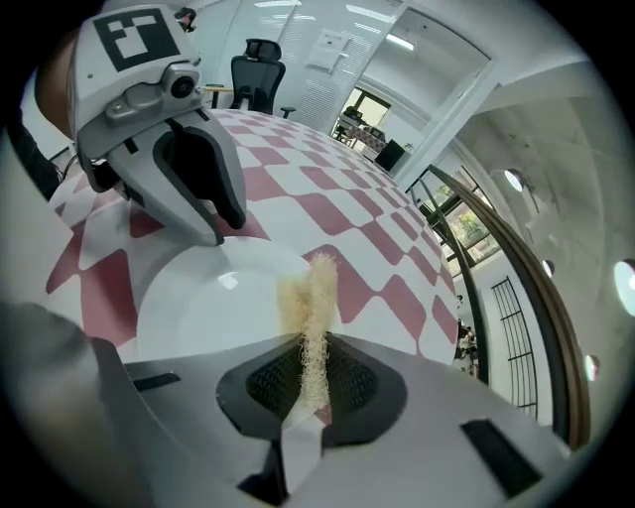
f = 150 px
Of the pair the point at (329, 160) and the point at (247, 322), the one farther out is the point at (329, 160).
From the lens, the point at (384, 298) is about 0.172 m away.
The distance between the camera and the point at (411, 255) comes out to 0.261 m.
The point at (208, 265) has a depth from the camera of 0.105 m.
